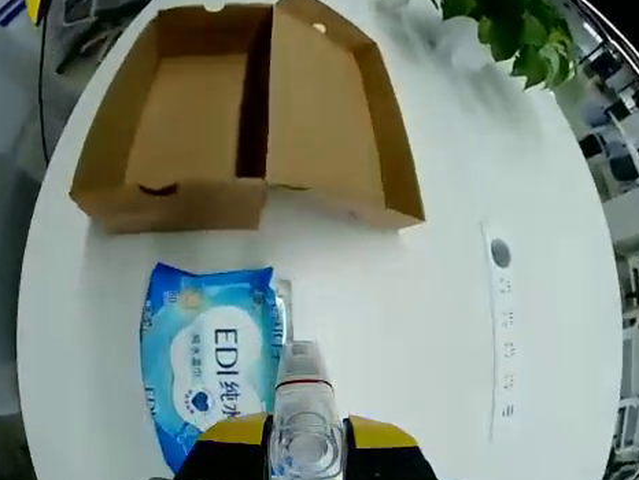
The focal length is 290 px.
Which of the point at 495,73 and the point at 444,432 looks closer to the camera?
the point at 444,432

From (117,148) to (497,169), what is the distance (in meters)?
0.513

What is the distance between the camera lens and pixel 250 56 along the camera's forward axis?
34.7 centimetres

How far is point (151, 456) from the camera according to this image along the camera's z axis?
176mm

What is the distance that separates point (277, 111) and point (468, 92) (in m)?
0.445

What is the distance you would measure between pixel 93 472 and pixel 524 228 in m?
0.645

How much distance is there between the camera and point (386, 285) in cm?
28.4

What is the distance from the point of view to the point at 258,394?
0.635 feet

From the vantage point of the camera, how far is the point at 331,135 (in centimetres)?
26.1

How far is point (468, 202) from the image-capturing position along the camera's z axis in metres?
0.354

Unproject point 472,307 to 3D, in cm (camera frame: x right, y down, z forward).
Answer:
(18.2, 7.5, 30.4)

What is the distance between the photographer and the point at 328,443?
3.27 inches

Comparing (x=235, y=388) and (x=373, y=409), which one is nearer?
(x=235, y=388)

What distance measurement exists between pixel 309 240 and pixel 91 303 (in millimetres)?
226

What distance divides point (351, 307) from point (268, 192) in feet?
0.448

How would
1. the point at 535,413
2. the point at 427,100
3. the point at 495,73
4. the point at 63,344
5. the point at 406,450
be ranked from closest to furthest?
the point at 406,450, the point at 63,344, the point at 535,413, the point at 427,100, the point at 495,73

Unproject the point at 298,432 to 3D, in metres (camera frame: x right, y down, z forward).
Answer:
(-0.007, 0.067, 0.085)

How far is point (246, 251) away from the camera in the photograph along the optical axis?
26.2cm

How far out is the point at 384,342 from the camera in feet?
0.870

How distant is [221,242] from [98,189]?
0.126 m

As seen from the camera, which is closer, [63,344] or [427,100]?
[63,344]

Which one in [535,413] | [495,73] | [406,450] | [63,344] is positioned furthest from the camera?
[495,73]

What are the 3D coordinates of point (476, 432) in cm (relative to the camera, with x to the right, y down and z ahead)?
(19.6, 22.3, 25.6)
